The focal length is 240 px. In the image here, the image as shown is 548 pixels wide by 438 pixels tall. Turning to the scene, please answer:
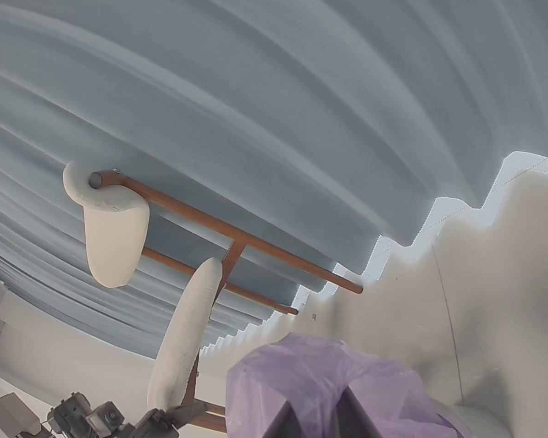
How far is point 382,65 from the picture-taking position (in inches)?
12.13

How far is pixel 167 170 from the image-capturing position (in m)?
0.593

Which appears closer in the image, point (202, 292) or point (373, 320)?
point (202, 292)

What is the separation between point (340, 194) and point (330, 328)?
0.467 m

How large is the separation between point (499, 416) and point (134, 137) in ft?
2.847

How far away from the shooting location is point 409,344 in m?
0.433

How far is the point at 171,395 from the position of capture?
297 mm

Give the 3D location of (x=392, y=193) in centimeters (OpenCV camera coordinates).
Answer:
(26.9, -6.6, 50.9)

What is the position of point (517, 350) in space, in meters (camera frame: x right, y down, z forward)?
(0.404, 0.208, 0.227)

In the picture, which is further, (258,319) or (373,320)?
(258,319)

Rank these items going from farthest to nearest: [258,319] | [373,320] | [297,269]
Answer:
[258,319], [297,269], [373,320]

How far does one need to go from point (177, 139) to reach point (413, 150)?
1.647 ft

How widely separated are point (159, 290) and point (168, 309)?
0.266m

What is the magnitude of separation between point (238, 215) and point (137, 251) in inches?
12.72

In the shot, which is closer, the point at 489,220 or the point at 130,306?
the point at 489,220

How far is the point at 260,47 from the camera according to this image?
0.393 metres

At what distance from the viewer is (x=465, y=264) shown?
41.7 centimetres

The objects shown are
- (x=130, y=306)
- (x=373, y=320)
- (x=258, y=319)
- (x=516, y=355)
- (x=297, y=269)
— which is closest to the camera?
(x=516, y=355)

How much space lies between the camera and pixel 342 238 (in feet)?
2.117

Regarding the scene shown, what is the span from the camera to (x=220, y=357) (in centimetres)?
139.0

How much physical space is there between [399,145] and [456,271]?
315mm

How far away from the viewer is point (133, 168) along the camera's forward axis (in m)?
0.601

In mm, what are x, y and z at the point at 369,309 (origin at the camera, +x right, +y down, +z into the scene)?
(271, 254, 610)
